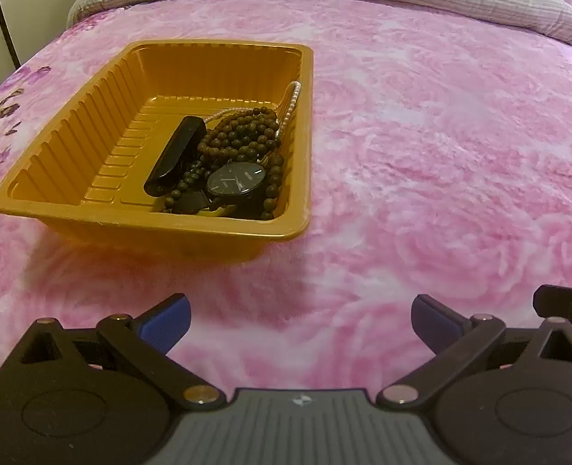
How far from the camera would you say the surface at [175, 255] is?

It's about 0.209 meters away.

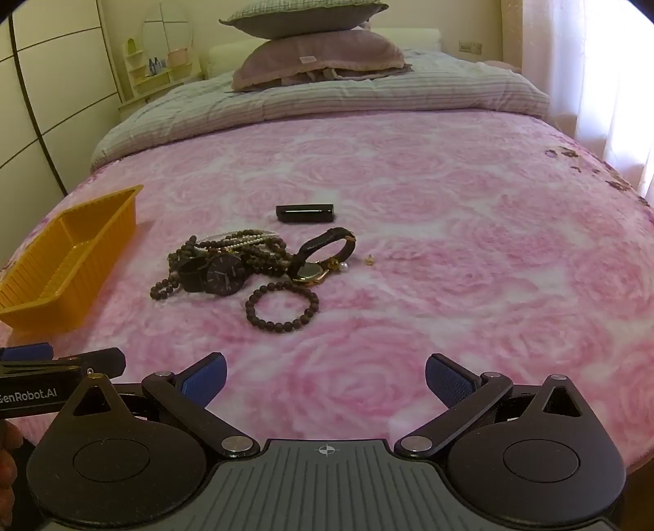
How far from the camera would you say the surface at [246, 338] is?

It's about 0.237 meters away.

